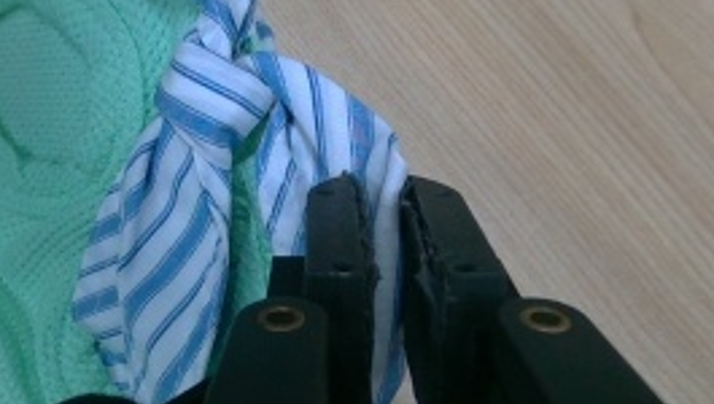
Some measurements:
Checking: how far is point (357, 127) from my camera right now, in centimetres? 9.2
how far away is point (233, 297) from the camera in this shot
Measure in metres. 0.102
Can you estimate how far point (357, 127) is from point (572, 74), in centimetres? 11.1
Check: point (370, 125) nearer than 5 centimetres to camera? No.
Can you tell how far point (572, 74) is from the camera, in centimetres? 17.7
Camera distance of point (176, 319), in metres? 0.098
